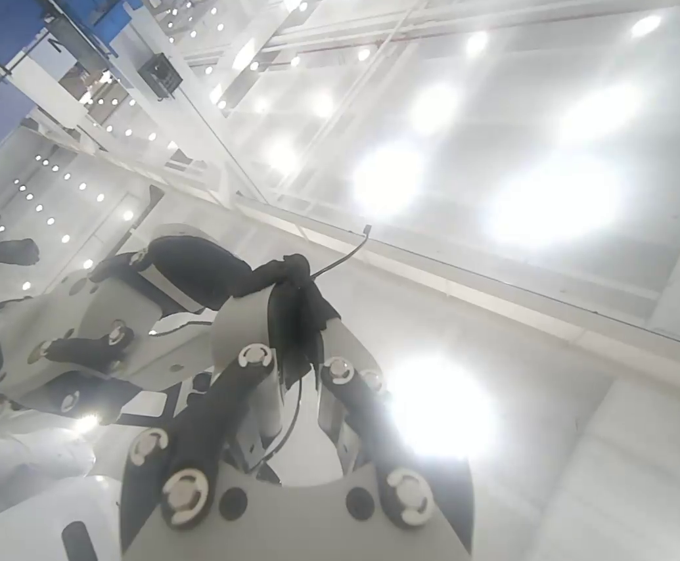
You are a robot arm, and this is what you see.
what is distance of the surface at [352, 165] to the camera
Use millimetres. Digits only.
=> 4012
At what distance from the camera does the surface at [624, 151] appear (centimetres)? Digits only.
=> 284.3
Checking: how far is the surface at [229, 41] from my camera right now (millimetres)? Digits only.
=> 5456
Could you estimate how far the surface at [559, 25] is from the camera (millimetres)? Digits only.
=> 3772
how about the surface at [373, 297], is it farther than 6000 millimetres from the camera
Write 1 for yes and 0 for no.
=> 0
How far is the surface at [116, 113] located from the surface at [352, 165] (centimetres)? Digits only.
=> 546.7
